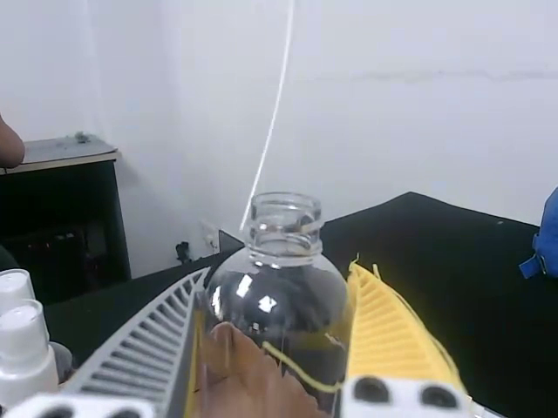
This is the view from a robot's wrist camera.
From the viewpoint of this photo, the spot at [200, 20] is 1.32 metres away.
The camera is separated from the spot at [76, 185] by 1.58 metres.
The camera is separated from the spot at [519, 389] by 0.34 metres.
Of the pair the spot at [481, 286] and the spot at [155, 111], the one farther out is the spot at [155, 111].
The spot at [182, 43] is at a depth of 1.42 metres.
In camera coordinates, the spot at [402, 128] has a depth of 0.86 metres.
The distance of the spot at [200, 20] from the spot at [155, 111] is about 0.43 metres.
